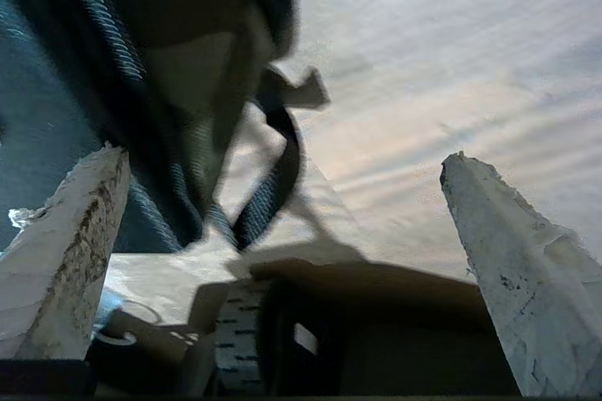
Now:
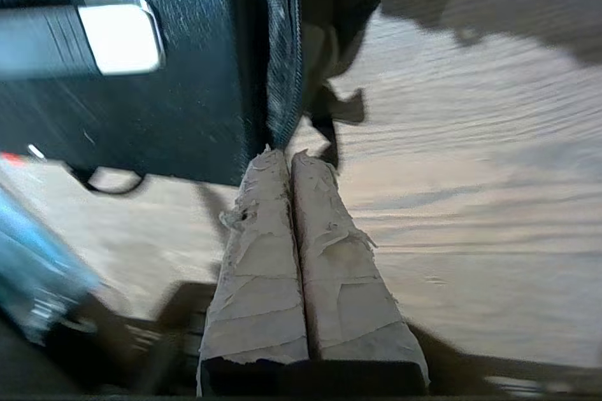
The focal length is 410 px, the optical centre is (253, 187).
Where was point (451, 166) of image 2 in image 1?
[462, 99]
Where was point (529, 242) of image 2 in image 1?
[584, 167]
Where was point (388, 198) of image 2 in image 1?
[394, 154]
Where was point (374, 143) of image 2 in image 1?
[358, 95]
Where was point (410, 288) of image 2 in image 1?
[448, 245]
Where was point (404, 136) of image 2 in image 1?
[392, 78]
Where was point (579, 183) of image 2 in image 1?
out of view
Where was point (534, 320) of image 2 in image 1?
out of view
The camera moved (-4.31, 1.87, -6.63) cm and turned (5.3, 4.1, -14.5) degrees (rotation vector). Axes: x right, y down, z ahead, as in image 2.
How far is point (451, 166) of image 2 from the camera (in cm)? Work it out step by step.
Match in image 1: (462, 99)
Lens distortion: small
Without the rotation = (462, 99) rotated by (-5.3, -4.1, 14.5) degrees = (435, 189)
Disparity in y = 189 - 166 = 23 px
Pixels from centre = 189 - 187 = 2 px
Depth = (focal length * move down - pixels from centre * move ahead) / disparity = (410 * 1.87 - 2 * (-6.63)) / 23 = (766.7 - (-13.26)) / 23 = 779.96 / 23 = 33.9 cm
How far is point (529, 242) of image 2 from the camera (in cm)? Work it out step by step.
Match in image 1: (584, 167)
Lens distortion: small
Without the rotation = (584, 167) rotated by (-5.3, -4.1, 14.5) degrees = (531, 281)
Disparity in y = 281 - 242 = 39 px
Pixels from centre = 281 - 187 = 94 px
Depth = (focal length * move down - pixels from centre * move ahead) / disparity = (410 * 1.87 - 94 * (-6.63)) / 39 = (766.7 - (-623.22)) / 39 = 1389.92 / 39 = 35.6 cm
